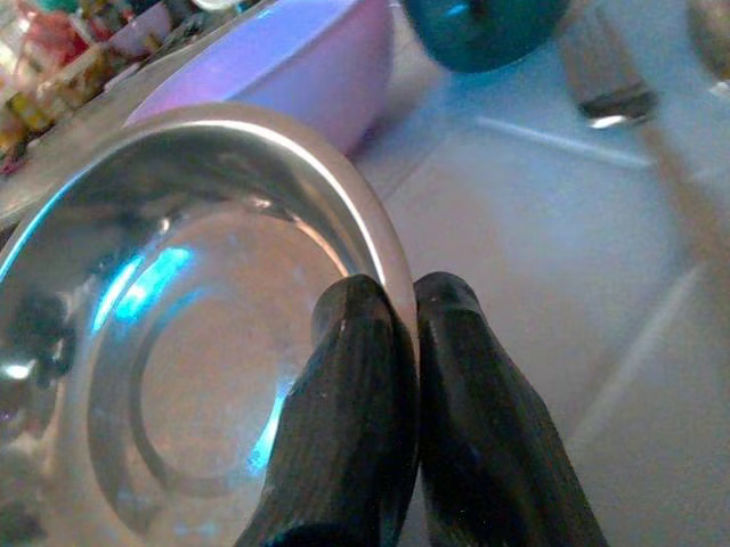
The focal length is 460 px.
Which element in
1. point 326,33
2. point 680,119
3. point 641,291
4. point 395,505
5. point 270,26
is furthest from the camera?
point 270,26

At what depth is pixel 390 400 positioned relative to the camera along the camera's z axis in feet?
0.208

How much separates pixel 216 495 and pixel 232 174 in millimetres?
87

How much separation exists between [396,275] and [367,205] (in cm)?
1.8

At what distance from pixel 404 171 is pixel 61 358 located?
0.142 m

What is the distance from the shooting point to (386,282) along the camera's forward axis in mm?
85

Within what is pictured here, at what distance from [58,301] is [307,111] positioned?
0.362ft

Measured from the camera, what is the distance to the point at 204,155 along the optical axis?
0.440 feet

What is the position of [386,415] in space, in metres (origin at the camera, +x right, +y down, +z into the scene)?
(0.003, 0.020, 0.061)

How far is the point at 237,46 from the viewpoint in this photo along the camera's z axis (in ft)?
0.896

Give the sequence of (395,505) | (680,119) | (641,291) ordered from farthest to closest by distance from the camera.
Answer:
1. (680,119)
2. (641,291)
3. (395,505)

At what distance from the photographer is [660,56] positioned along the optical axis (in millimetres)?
156

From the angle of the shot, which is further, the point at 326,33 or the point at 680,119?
the point at 326,33

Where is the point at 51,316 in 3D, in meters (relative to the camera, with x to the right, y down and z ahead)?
(-0.104, 0.017, 0.153)

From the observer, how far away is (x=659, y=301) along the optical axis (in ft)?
0.342

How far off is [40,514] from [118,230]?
0.284ft

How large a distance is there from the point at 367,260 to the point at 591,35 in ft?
0.497

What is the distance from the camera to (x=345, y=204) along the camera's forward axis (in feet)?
0.320

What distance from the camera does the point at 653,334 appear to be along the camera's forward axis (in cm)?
10.1

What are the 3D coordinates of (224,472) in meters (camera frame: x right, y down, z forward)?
(-0.037, 0.054, 0.119)

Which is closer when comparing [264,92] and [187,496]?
[187,496]

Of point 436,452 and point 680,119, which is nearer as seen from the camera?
point 436,452

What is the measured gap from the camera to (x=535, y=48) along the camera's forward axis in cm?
20.1
